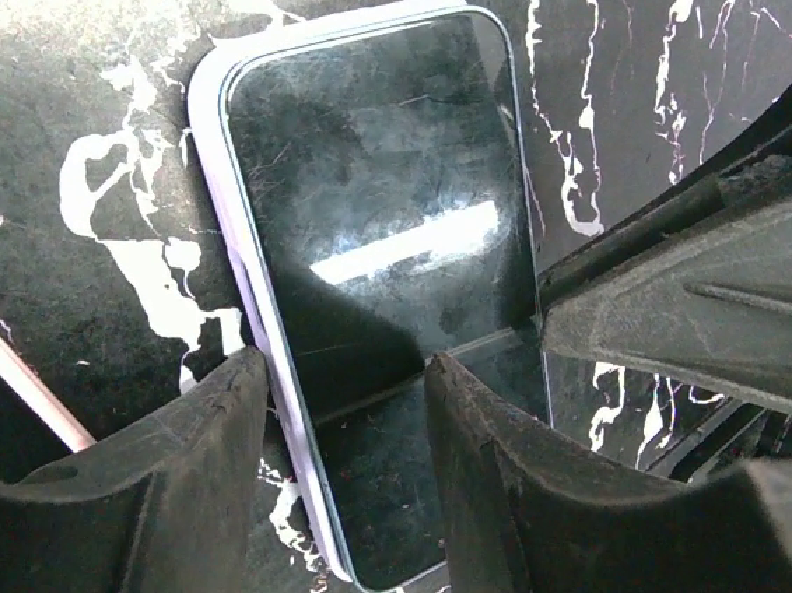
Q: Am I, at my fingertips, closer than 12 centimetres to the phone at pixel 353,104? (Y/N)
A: Y
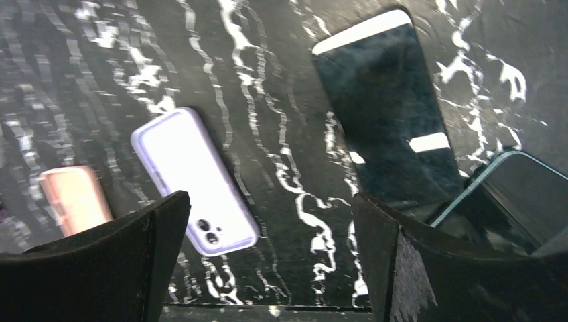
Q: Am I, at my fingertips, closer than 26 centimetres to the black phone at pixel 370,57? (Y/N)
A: Y
